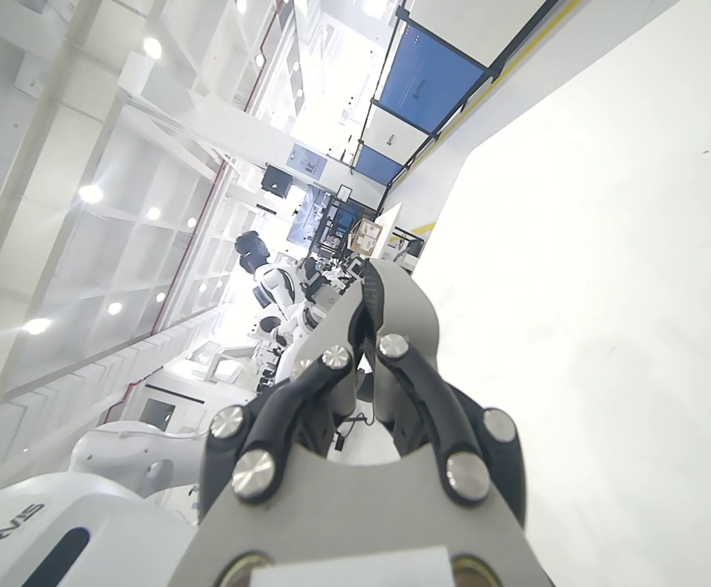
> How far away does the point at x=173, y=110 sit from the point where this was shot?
Roughly 3431 mm.
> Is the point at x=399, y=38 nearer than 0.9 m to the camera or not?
no
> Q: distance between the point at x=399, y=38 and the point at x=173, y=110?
My estimate is 2790 mm.
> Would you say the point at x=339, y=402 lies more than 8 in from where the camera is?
no
